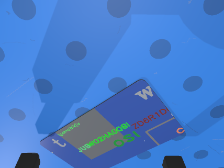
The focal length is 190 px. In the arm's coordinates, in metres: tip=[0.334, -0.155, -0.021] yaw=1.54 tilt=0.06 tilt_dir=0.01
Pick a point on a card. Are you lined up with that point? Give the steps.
Card: pixel (114, 130)
Going straight down, the gripper lands at: (101, 147)
Offset right in the picture ≈ 0.008 m
Offset up in the picture ≈ 0.017 m
Picture right, in the arm's axes = (cos(yaw), sin(yaw)) = (cos(1.54), sin(1.54)) = (0.031, 1.000)
Picture up, in the arm's axes = (-sin(yaw), cos(yaw)) = (-1.000, 0.031)
Move = offset right × picture right + offset up × picture up = 0.008 × (0.031, 1.000) + 0.017 × (-1.000, 0.031) = (-0.017, 0.009) m
Target = tip + move = (0.334, -0.155) + (-0.017, 0.009) = (0.317, -0.146) m
Distance to move = √((-0.017)² + 0.009²) = 0.019 m
Lined up (within 0.02 m)? 0.019 < 0.02, so yes
